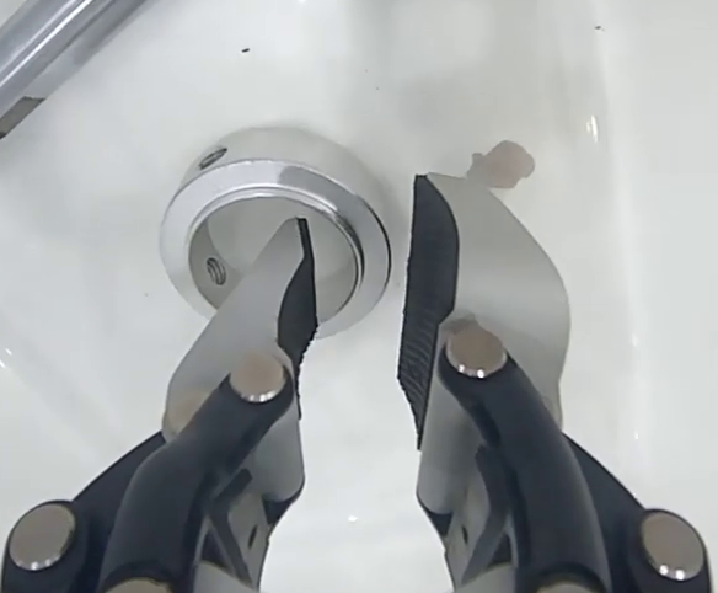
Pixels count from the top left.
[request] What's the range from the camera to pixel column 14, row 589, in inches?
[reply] 2.8 inches.
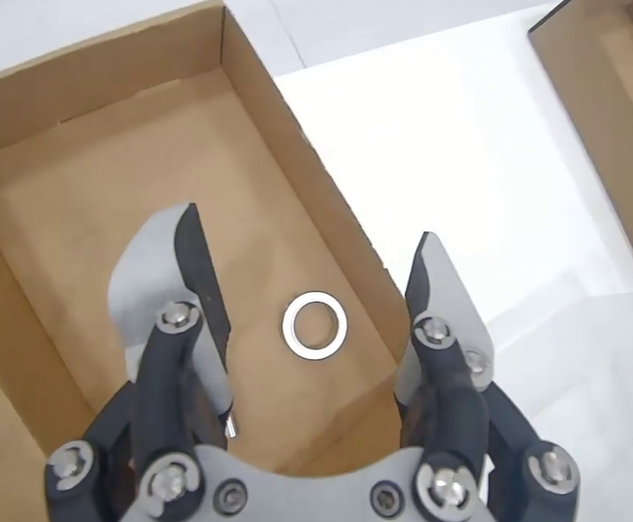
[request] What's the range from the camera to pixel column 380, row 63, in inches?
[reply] 14.2 inches.
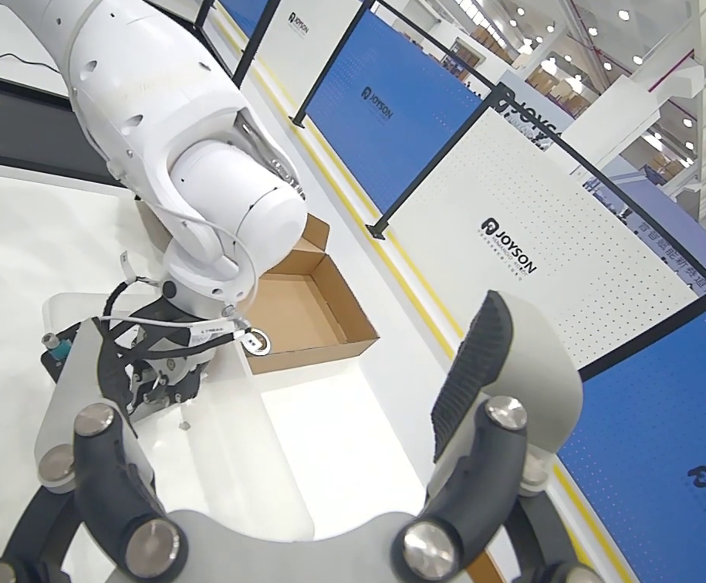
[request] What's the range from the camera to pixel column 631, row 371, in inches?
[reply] 61.1 inches.
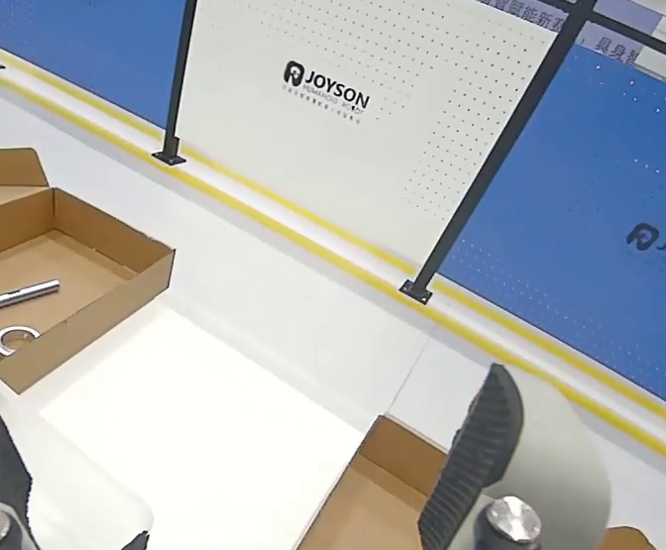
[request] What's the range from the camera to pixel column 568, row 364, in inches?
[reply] 71.1 inches.
